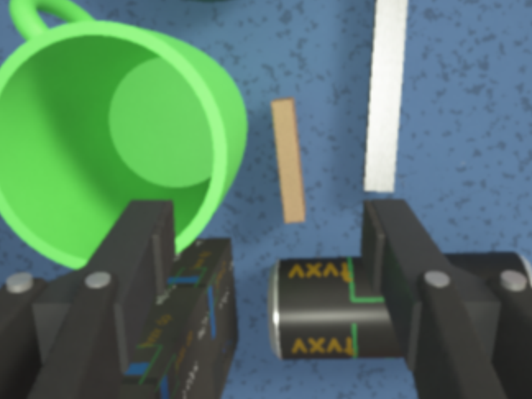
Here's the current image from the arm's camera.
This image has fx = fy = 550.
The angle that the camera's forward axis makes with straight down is 15°.
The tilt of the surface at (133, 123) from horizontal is 0°.
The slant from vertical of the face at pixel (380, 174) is 90°.
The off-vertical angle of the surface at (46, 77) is 1°.
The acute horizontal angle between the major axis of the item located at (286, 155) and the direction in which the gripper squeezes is 83°.
